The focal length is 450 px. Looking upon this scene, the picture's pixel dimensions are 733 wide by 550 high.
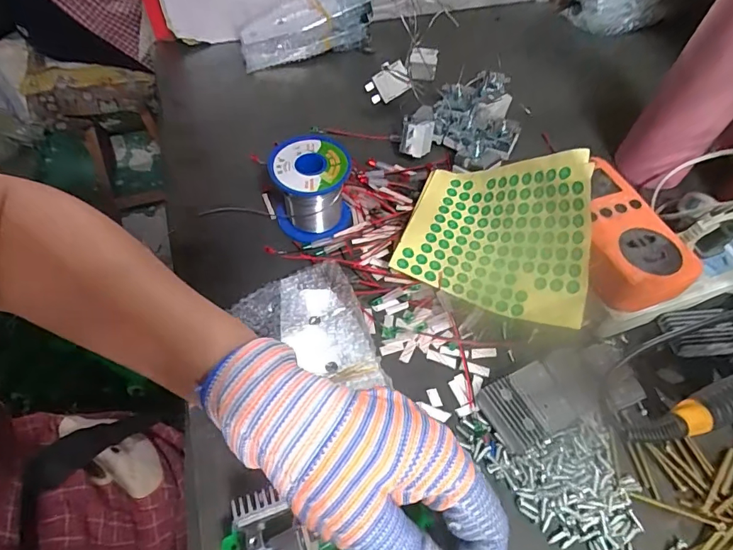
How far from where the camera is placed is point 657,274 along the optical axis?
30.6 centimetres

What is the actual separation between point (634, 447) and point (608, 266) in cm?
12.2

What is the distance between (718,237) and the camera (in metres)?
0.350

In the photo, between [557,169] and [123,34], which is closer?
[557,169]

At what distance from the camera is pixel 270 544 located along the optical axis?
222mm

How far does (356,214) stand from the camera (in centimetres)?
41.2

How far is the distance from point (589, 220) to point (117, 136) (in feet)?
5.744

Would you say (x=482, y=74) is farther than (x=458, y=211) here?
Yes

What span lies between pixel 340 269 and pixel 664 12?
0.607m

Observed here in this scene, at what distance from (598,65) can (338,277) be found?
46.4 cm

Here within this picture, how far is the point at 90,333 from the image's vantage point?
24.3 cm

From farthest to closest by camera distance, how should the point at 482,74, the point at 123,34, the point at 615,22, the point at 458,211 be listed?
the point at 123,34 > the point at 615,22 > the point at 482,74 > the point at 458,211

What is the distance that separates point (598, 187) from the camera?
35.8 cm

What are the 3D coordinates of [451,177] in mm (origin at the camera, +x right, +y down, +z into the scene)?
(80, -92, 422)

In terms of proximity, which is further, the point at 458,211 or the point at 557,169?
the point at 458,211

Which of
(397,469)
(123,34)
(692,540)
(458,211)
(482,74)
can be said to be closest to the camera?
(397,469)

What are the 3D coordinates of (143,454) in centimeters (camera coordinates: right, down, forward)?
(-21.3, 17.1, 43.1)

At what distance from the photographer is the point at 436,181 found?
0.416 metres

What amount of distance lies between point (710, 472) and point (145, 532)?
16.82 inches

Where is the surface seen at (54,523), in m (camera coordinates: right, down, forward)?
(-0.211, 0.168, 0.305)

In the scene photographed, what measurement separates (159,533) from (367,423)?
309mm

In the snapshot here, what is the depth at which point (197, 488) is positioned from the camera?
28.6 cm

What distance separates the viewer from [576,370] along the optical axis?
1.068ft
